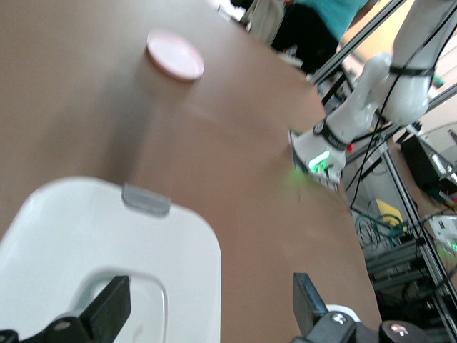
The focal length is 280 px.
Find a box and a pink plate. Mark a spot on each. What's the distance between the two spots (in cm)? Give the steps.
Box: at (165, 236), depth ≈ 35.2 cm
Pink plate: at (176, 55), depth ≈ 87.7 cm
Difference in the image plane ≈ 46.7 cm
Depth difference = 87.7 - 35.2 = 52.5 cm
Straight-line distance = √(difference in the image plane² + depth difference²) = √(46.7² + 52.5²) = 70.3 cm
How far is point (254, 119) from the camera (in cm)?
96.1
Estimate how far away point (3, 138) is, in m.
0.45
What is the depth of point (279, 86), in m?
1.26
